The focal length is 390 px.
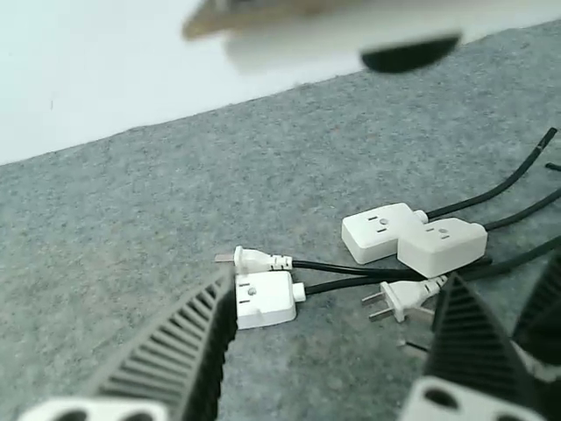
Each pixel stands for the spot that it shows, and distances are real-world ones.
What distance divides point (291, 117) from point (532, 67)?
236 mm

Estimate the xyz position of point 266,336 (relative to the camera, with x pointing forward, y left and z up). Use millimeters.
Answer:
(245, 8, -77)

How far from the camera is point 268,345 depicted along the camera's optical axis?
0.240 meters

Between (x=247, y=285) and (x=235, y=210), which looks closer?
(x=247, y=285)

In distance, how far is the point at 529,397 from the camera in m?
0.073

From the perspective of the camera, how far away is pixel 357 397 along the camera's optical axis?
0.211 metres

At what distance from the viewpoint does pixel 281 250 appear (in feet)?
0.944

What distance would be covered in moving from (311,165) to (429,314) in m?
0.162

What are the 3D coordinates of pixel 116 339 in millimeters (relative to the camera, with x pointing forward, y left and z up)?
(263, 108, -85)

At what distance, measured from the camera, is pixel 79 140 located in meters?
0.440

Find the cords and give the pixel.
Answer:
[350,268]

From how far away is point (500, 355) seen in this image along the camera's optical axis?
0.084 meters

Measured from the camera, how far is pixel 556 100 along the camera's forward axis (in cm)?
34.3

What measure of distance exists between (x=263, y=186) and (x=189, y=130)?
13.1 centimetres

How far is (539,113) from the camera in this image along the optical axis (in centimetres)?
33.6

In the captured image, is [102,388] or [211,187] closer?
[102,388]

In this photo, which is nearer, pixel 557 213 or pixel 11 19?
pixel 557 213

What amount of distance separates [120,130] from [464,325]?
1.403ft
